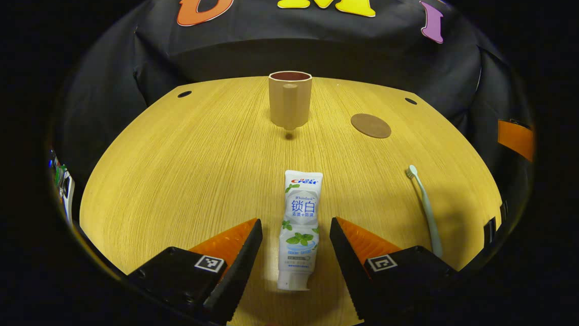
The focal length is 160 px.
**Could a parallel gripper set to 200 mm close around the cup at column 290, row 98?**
yes

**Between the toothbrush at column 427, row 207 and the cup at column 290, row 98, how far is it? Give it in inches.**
about 10.8 in

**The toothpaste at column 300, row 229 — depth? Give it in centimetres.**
about 13.6 cm

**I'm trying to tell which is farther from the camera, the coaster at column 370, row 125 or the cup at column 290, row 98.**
the coaster

